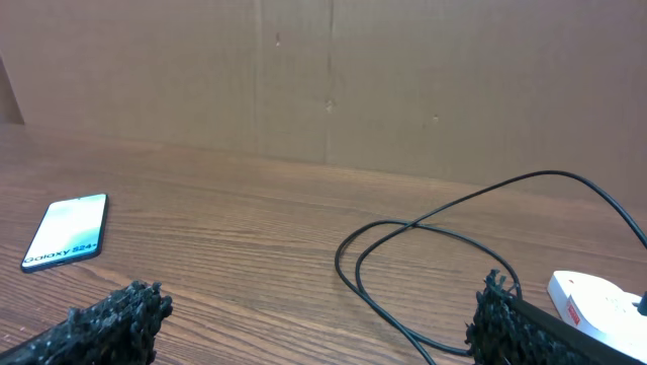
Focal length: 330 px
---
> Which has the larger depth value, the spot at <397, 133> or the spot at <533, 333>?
spot at <397, 133>
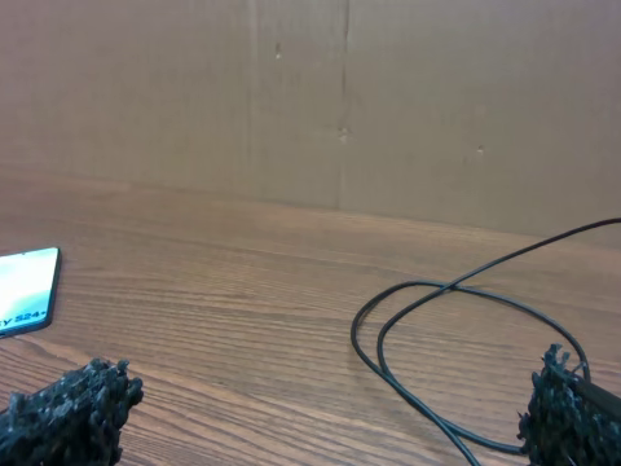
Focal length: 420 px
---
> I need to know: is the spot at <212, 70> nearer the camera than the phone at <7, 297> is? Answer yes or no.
No.
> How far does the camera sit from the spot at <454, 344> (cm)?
37.8
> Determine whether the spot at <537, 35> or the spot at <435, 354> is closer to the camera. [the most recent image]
spot at <435, 354>
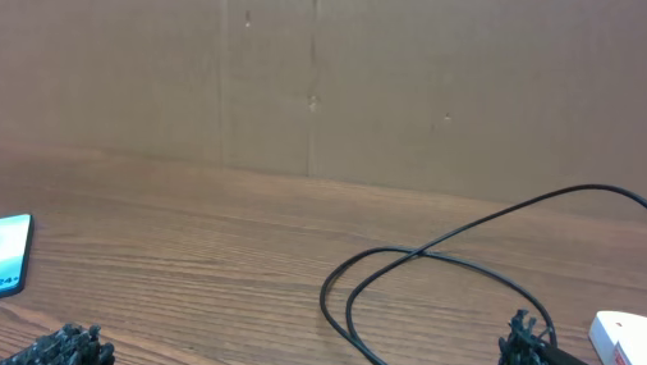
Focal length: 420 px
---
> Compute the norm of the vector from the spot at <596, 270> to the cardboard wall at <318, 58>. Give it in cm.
42.8
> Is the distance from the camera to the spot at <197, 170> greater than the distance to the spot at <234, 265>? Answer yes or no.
Yes.
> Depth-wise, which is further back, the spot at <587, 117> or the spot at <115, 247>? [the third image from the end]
spot at <587, 117>
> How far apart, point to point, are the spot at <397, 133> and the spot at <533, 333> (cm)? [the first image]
55.0
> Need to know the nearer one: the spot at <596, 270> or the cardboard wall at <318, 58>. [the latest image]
spot at <596, 270>
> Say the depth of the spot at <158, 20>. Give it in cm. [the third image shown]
62.6
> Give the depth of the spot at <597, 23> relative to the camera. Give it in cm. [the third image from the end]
45.8
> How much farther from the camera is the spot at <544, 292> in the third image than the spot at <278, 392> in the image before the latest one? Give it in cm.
8.6
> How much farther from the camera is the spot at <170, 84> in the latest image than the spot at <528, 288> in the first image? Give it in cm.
29.8
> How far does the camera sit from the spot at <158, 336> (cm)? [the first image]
29.6
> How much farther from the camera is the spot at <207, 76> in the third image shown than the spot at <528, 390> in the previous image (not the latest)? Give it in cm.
31.2
